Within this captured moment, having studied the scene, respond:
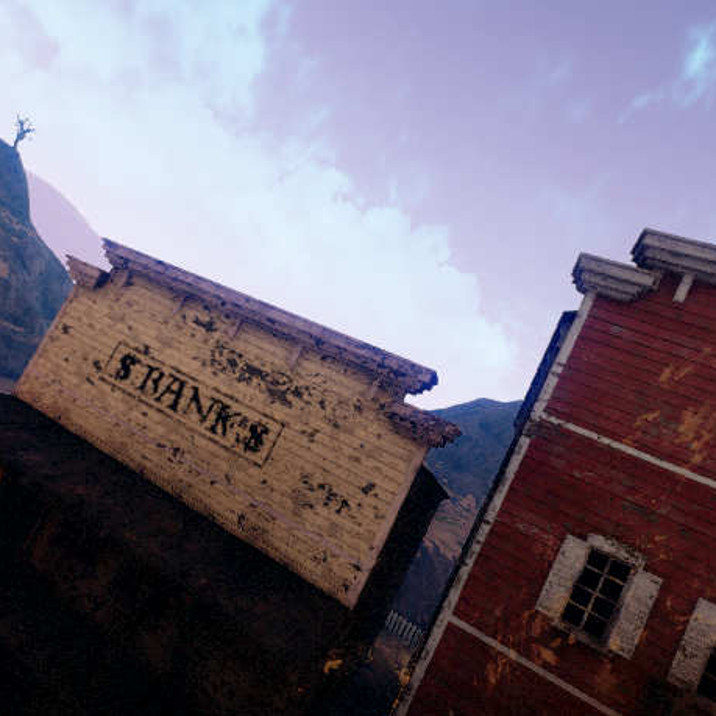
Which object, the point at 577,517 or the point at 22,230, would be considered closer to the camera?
the point at 577,517

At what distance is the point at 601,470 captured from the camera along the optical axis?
9.07 metres

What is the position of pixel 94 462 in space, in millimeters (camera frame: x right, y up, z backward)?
(-5786, -2305, -10271)

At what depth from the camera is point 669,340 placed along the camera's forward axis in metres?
9.53

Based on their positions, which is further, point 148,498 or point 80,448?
point 80,448

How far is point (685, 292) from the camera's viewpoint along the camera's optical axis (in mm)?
9679

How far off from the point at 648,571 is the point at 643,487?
1354 millimetres

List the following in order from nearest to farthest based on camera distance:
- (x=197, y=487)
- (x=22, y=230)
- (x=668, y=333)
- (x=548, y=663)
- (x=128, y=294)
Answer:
(x=548, y=663) < (x=668, y=333) < (x=197, y=487) < (x=128, y=294) < (x=22, y=230)

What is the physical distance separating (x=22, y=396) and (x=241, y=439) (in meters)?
6.34

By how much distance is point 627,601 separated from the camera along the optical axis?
327 inches

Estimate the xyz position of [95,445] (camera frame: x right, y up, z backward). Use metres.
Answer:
(-6.23, -2.09, -11.14)

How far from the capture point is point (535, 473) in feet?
30.3

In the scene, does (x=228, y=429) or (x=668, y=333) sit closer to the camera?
(x=668, y=333)

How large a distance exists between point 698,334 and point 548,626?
571 cm

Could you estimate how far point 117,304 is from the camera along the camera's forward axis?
1227 cm

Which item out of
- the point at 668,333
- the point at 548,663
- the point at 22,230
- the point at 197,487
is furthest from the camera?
the point at 22,230

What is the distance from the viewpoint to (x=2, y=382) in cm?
3439

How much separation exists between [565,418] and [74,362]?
1128cm

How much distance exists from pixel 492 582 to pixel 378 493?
8.14 feet

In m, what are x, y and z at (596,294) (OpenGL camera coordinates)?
(4.45, 1.16, -10.06)

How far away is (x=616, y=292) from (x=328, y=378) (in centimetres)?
569

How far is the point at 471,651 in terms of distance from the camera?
8541 millimetres

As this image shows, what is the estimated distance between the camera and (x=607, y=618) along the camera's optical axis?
8.50 meters
